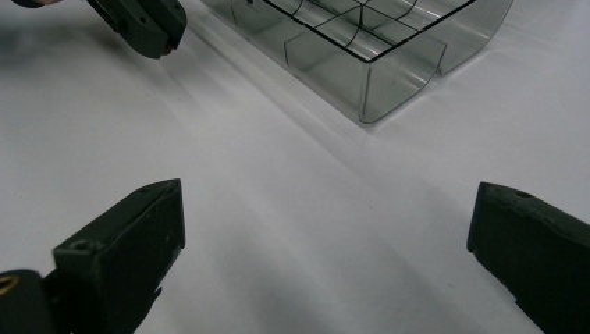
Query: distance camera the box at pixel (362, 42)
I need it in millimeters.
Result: In this image, the depth of the box at pixel (362, 42) is roughly 203 millimeters.
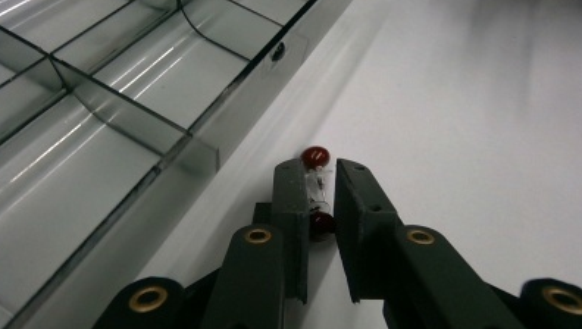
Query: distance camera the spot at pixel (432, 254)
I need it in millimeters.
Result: In this image, the depth of the spot at pixel (432, 254) is roughly 61 millimeters.
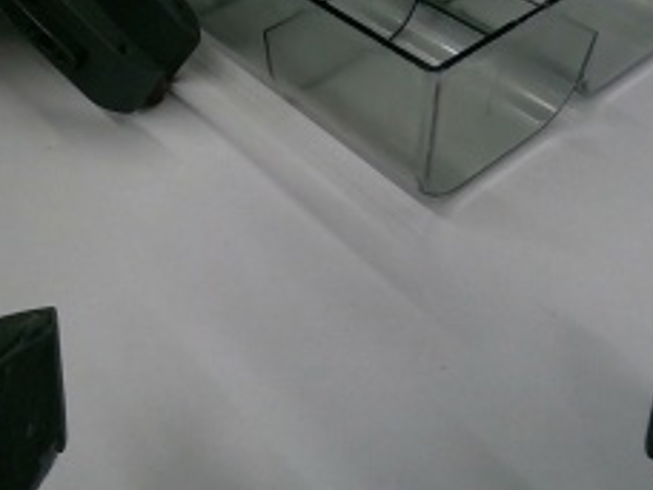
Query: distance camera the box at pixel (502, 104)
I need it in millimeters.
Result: In this image, the depth of the box at pixel (502, 104) is roughly 153 millimeters.
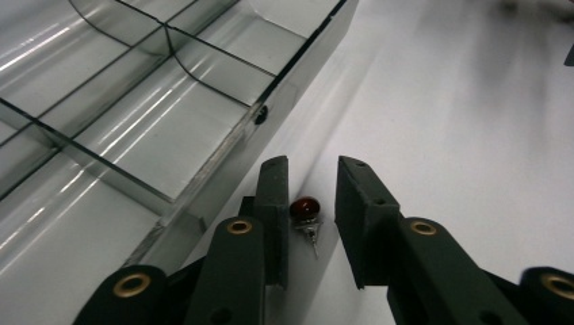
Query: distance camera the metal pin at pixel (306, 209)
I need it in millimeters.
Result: In this image, the depth of the metal pin at pixel (306, 209) is roughly 103 millimeters.
